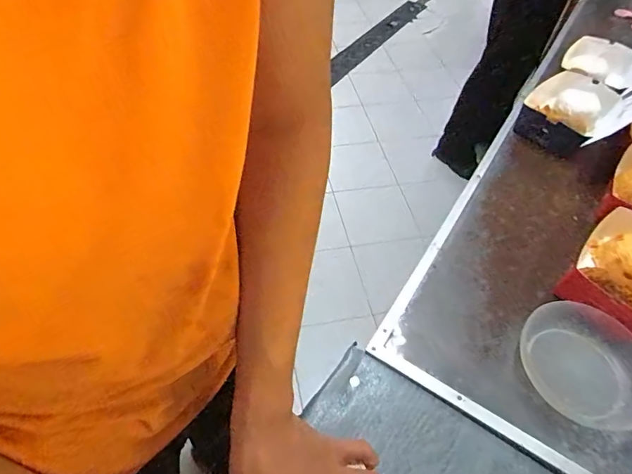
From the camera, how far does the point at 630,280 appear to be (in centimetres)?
55.2

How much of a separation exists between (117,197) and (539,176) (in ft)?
2.514

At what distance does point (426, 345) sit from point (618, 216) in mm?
368

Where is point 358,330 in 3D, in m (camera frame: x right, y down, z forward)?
(0.148, 0.331, 1.504)

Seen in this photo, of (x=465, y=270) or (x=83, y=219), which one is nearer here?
(x=83, y=219)

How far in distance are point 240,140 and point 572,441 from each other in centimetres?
50.7

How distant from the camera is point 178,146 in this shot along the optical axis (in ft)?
0.773

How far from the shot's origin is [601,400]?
1.660 ft

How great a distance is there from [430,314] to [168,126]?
0.466 m

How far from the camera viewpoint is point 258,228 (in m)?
0.358

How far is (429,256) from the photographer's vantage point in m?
0.655

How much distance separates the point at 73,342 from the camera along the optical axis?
26.6cm

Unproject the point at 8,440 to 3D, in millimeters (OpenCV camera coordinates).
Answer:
(-220, 146, 302)

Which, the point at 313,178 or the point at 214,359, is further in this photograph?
the point at 214,359

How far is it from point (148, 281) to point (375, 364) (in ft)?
1.118

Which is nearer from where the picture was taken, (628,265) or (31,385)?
(31,385)

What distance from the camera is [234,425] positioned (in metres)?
0.368

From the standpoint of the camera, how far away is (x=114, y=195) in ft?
0.765

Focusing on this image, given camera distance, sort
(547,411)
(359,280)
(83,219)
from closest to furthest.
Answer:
(83,219) < (547,411) < (359,280)

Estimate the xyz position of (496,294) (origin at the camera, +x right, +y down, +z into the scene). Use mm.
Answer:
(260, 82, 617)

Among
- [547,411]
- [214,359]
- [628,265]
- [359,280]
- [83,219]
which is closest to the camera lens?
[83,219]

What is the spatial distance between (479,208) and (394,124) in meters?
1.715

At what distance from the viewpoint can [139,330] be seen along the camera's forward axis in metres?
0.293
